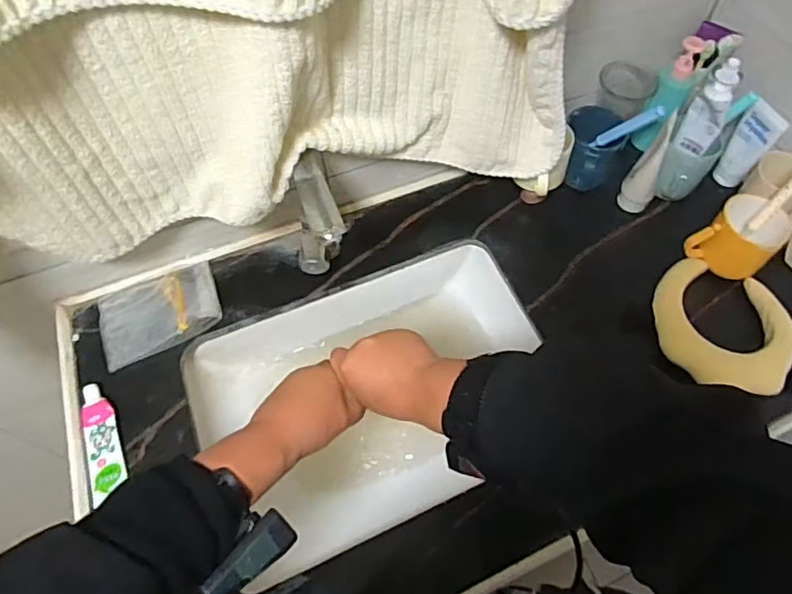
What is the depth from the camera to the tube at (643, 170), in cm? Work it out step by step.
Opposite edges: (675, 110), (635, 214)
Physical size across the line of sight ≈ 15.6 cm
Size in pixels = √((675 - 635)² + (214 - 110)²) = 111 px
Focal length ≈ 560 px
Distance from the camera = focal length × physical size / size in pixels = 560 × 15.6 / 111 = 78.7 cm
